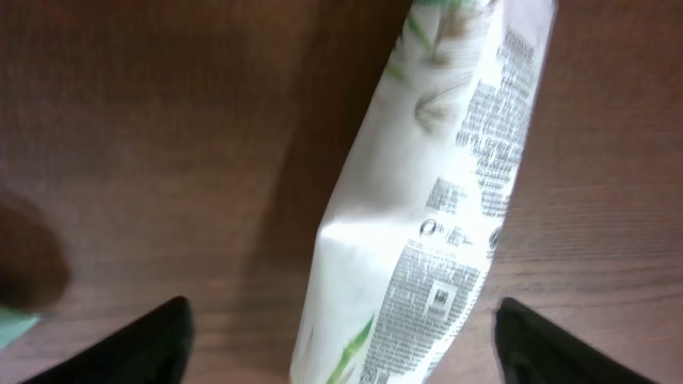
How much farther away does the spot at pixel column 660, row 196 sit than the spot at pixel column 203, row 56 in m? Answer: 0.047 meters
Work out how far the spot at pixel column 169, row 354 is from the camera's viewpoint. Report lengths in m. Answer: 0.084 meters
What distance is there between the spot at pixel column 203, row 56 and the spot at pixel column 660, row 196 in m? Answer: 0.224 meters
Tell me the distance from the viewpoint to the spot at pixel column 276, row 48. Report lengths in m. Answer: 0.130 meters
how far away is the spot at pixel column 56, row 53 from the camera in this shot
Report lengths in m. Answer: 0.120 meters
